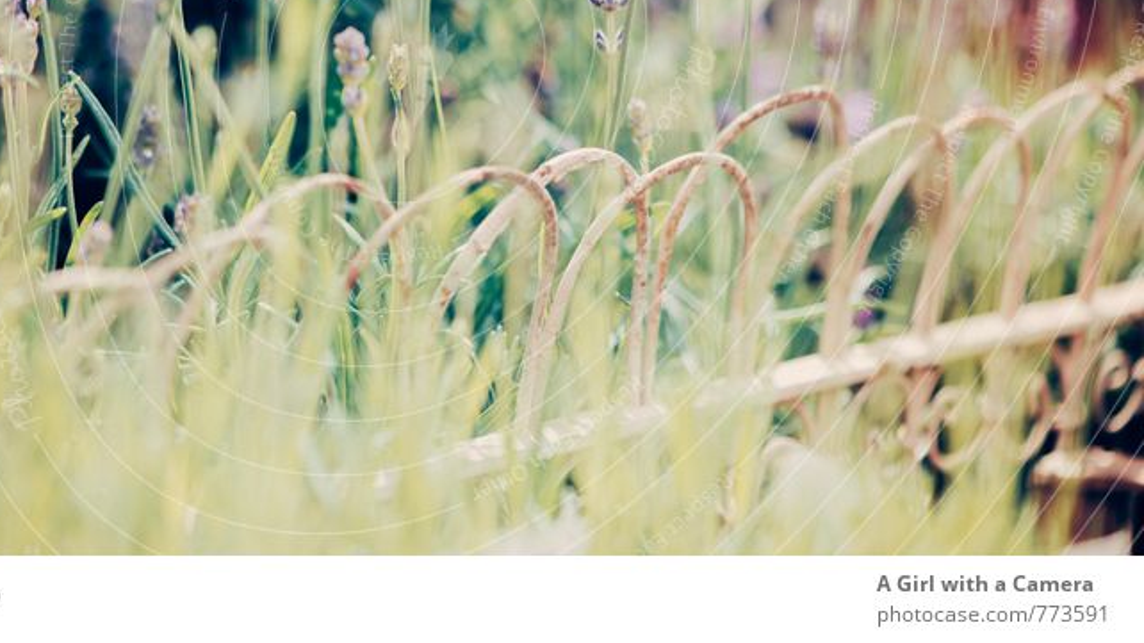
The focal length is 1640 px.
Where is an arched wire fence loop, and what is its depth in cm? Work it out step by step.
Pixel: (697, 182)
Edges: (629, 353), (836, 97)
Span in the image = sqrt((836 - 629)^2 + (353 - 97)^2) = 329 px
Physical span ≈ 13.9 cm
Depth = focal length * physical span / span in the image = 1640 * 13.9 / 329 = 69.3 cm
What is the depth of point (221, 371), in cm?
67.8
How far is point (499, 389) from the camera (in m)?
0.698
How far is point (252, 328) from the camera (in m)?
0.688
